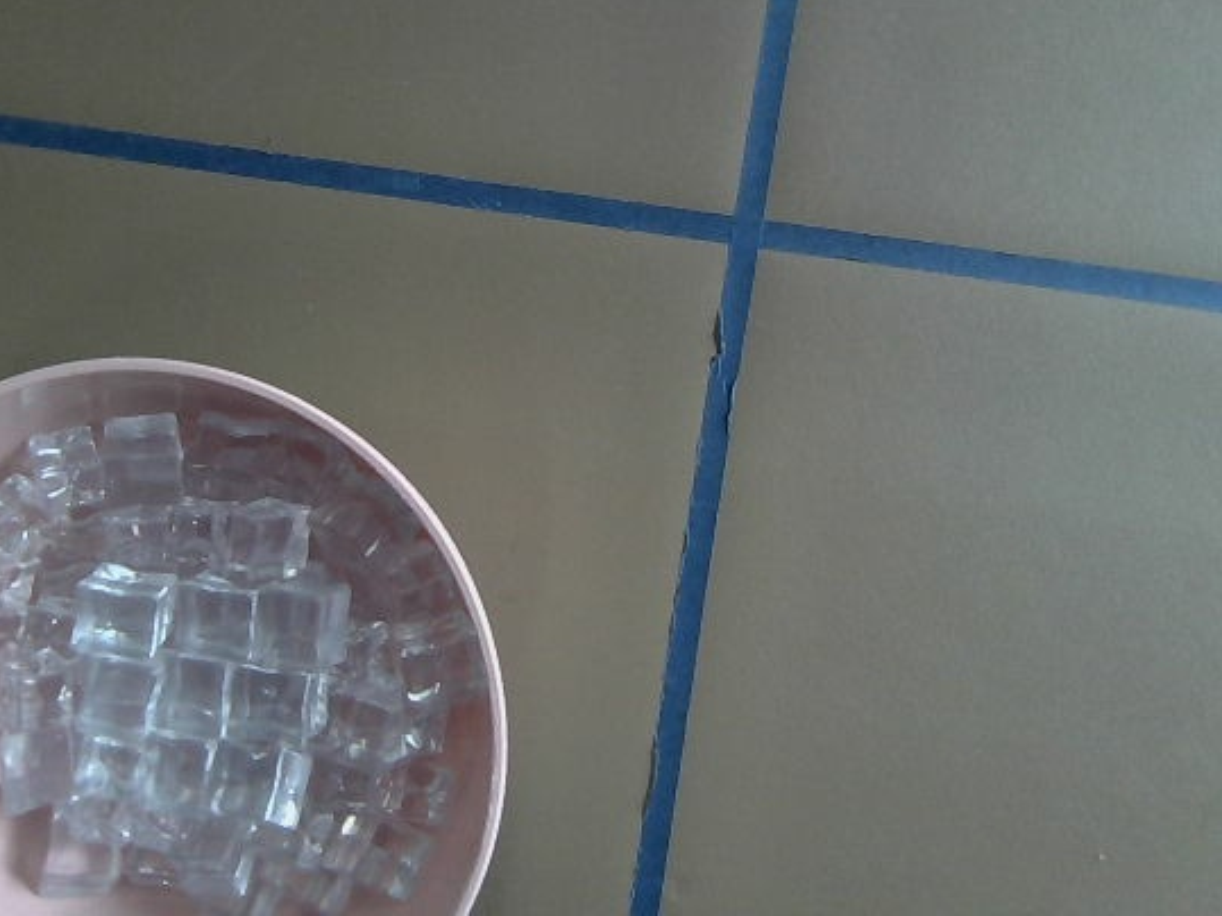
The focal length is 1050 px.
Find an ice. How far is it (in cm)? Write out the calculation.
Location: (123, 604)
Endpoints: (76, 604), (171, 617)
Apparent size = √((171 - 76)² + (617 - 604)²) = 96 px
Actual size ≈ 2.9 cm
Distance from the camera = focal length · actual size / apparent size = 1050 · 2.9 / 96 = 31.7 cm
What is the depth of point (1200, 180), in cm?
35.9
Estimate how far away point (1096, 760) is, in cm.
36.0
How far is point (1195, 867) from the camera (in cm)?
35.8
